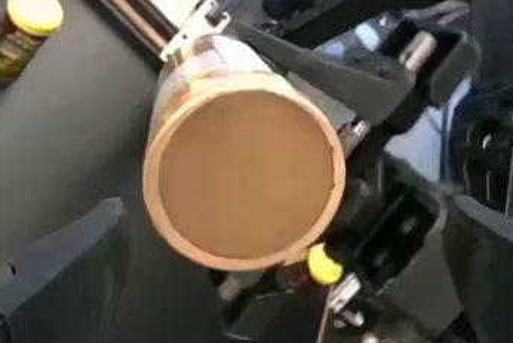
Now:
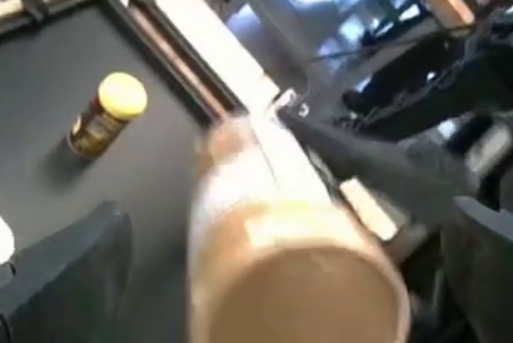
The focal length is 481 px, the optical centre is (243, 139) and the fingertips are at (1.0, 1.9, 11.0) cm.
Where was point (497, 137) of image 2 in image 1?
[424, 41]
